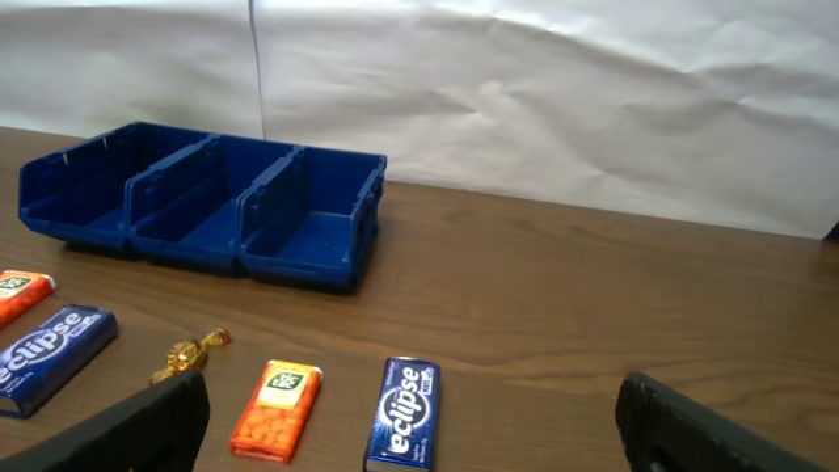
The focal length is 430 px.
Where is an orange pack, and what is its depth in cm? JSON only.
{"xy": [28, 287], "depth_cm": 33.4}
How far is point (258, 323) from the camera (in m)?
0.348
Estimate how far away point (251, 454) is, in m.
0.250
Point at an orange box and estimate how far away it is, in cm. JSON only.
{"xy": [272, 420], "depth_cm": 25.9}
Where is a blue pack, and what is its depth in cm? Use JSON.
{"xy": [400, 445], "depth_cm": 24.0}
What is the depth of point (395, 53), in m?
0.535
